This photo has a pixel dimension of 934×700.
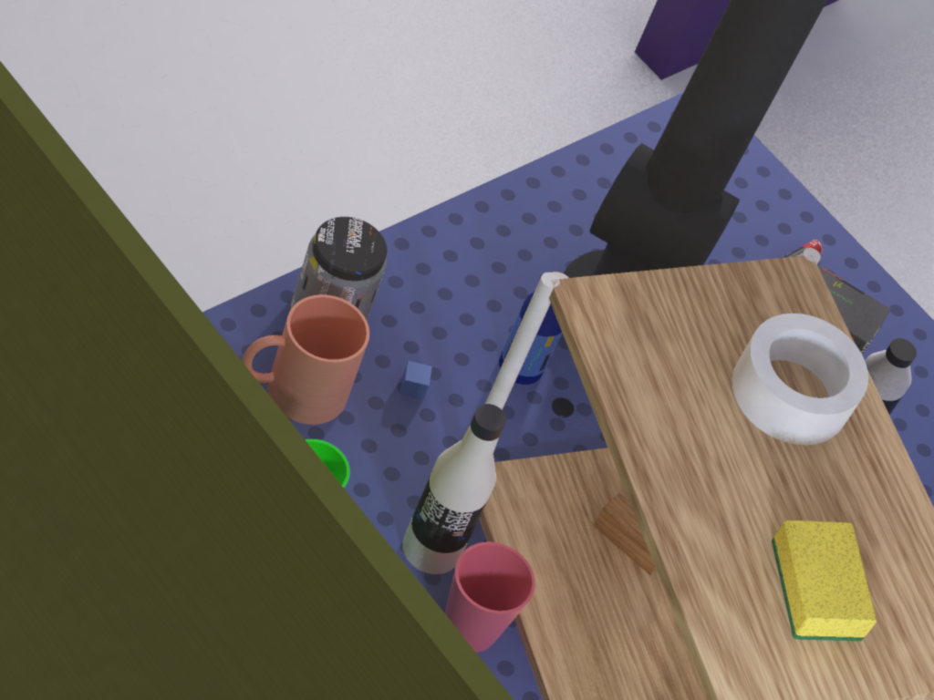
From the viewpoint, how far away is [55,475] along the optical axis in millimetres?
1825

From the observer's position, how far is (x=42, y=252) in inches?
65.67

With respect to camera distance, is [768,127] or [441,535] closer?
[441,535]

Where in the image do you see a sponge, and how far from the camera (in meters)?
(823, 581), 1.818 meters

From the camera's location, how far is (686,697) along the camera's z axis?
2124mm

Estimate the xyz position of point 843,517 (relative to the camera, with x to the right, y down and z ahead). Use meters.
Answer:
(0.329, 0.146, 1.907)

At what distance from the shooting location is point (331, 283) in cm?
221.3

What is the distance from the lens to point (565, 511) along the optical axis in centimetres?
222.1

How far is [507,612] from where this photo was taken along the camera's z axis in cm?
203.5

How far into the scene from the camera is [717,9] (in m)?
3.538

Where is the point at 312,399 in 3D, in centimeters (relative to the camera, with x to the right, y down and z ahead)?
(-15.5, 5.0, 219.2)

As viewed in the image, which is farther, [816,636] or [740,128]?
[740,128]

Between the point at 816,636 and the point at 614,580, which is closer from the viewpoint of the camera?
the point at 816,636

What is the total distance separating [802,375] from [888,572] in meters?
0.210

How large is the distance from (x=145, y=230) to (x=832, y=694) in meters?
1.626

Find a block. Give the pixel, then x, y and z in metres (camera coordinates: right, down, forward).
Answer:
(625, 531), at (0.159, 0.182, 2.188)

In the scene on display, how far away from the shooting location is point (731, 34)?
210.7cm

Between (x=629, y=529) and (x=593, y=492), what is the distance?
0.077m

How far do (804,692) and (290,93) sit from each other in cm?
182.1
